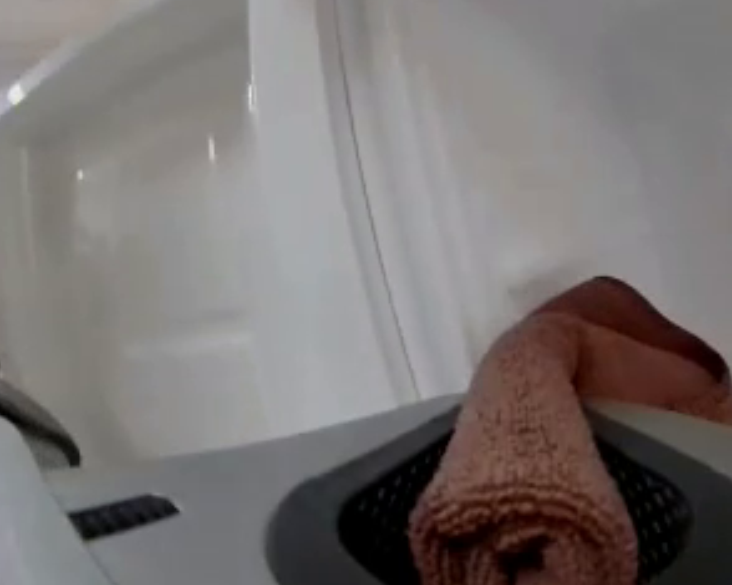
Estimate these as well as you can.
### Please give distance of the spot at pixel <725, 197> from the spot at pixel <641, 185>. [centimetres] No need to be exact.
5 cm.

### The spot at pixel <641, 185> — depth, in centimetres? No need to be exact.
17 cm.

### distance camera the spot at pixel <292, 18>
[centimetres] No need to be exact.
13 cm.

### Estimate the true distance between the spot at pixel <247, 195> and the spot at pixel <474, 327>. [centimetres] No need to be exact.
12 cm.

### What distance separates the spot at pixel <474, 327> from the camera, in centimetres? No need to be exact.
13 cm.

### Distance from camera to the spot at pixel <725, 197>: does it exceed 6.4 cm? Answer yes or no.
Yes.

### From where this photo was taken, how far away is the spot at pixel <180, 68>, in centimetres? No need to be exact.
19 cm.

